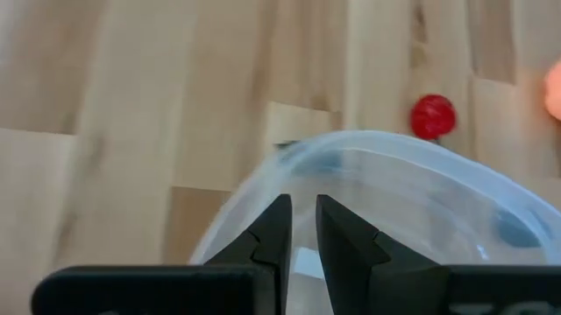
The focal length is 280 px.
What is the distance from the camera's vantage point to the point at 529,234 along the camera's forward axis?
0.598 ft

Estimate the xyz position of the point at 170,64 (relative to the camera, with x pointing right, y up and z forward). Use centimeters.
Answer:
(-5.7, 4.8, 14.3)

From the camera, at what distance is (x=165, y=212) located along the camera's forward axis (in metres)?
0.132

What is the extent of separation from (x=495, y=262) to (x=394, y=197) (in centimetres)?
8.1

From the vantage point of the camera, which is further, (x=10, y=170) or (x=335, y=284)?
(x=10, y=170)

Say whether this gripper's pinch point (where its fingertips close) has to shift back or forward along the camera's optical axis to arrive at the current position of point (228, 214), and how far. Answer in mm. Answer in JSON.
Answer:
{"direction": "forward", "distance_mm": 30}

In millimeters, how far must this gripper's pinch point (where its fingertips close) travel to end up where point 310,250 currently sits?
45

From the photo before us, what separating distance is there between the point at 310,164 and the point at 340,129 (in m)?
0.027

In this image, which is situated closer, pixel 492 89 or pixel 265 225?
pixel 265 225

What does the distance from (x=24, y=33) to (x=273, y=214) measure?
0.144m

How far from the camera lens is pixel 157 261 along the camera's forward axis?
12.8 cm

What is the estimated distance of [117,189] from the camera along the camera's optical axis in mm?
129

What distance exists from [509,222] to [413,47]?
129 millimetres

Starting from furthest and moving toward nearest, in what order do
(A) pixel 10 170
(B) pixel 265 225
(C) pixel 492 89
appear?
1. (C) pixel 492 89
2. (A) pixel 10 170
3. (B) pixel 265 225

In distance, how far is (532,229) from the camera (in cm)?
18.3

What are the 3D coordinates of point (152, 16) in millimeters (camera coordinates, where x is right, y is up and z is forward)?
(-66, 74, 144)

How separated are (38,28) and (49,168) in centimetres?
6.6

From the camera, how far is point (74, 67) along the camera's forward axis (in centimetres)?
13.2

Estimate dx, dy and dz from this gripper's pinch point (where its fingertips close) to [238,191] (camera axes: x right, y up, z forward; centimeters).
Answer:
(-3.2, 0.3, 3.2)

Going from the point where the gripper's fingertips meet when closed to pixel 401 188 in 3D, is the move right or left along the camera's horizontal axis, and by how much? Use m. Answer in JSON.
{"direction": "right", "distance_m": 0.059}

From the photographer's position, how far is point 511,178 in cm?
18.6

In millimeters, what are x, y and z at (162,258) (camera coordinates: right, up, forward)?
(-55, -45, 129)

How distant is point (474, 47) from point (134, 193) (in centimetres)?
23.1

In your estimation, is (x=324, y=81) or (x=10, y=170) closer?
(x=10, y=170)

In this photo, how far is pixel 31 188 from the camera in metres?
0.121

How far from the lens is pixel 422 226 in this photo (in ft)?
0.540

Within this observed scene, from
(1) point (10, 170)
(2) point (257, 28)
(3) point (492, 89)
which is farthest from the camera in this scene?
(3) point (492, 89)
